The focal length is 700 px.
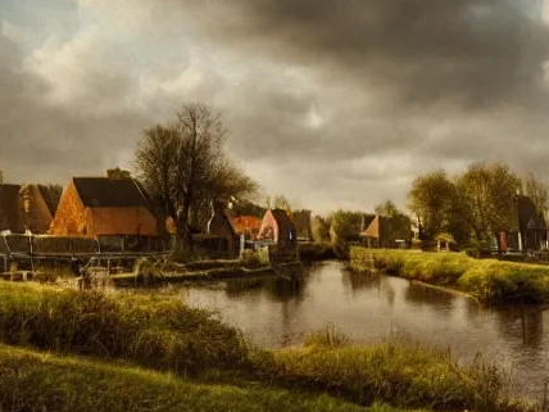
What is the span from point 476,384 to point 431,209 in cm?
6450

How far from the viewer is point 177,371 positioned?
13.3 meters

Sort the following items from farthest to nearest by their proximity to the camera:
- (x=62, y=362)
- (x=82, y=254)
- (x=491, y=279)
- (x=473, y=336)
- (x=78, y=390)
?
(x=82, y=254)
(x=491, y=279)
(x=473, y=336)
(x=62, y=362)
(x=78, y=390)

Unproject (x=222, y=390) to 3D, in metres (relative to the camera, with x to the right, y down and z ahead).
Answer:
(-0.87, 3.02, 11.29)

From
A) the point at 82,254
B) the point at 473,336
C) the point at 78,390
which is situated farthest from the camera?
the point at 82,254

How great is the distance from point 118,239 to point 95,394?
125ft

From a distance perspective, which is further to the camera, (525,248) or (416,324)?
(525,248)

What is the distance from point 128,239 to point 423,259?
20173 millimetres

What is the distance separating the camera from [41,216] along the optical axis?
58.1 meters

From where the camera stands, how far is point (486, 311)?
2893cm

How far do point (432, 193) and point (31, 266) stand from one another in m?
47.8

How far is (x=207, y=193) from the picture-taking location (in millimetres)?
61076

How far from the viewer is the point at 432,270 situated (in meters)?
44.6

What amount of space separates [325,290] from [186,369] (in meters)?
24.3

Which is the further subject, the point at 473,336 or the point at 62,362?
the point at 473,336

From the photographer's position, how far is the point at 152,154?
57.2m

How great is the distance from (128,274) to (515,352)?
23.1 m

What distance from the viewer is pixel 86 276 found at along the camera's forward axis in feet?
103

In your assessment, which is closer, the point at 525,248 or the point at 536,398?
the point at 536,398

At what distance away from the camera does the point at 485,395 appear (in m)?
12.5

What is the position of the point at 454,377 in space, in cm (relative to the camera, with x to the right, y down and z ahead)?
(315, 308, 1298)

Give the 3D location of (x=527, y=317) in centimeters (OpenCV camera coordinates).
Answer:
(901, 407, 2683)

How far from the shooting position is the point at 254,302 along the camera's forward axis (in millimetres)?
30433
